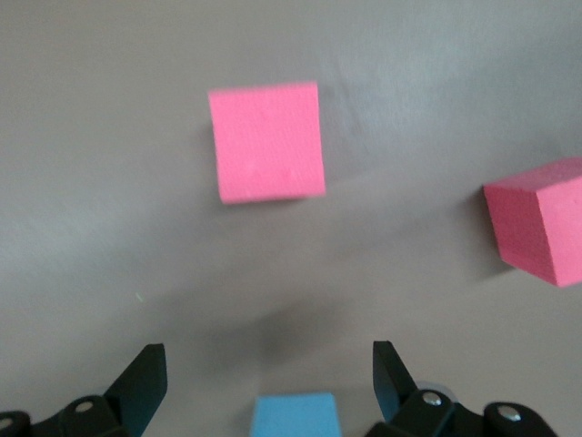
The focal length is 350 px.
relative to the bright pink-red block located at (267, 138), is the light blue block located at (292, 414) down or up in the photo down
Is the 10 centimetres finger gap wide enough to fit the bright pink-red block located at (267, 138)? Yes.
